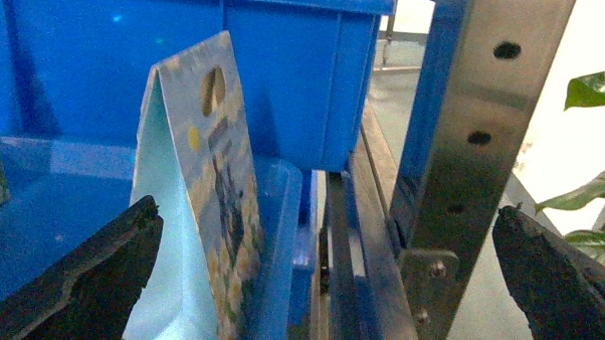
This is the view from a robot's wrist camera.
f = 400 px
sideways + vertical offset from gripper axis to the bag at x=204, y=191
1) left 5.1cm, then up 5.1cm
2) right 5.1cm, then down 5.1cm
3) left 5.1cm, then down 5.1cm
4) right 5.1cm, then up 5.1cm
3)
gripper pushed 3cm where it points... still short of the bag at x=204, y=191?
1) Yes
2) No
1)
